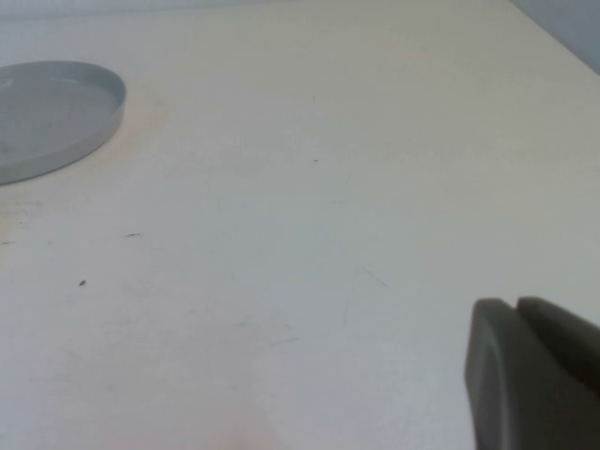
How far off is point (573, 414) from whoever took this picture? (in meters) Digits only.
0.075
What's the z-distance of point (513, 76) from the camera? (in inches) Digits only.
21.3
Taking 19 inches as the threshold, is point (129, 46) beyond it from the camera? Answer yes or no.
yes
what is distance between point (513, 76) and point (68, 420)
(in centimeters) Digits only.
47.6
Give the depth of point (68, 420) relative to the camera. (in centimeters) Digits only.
27.2
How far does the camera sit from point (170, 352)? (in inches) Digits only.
11.9
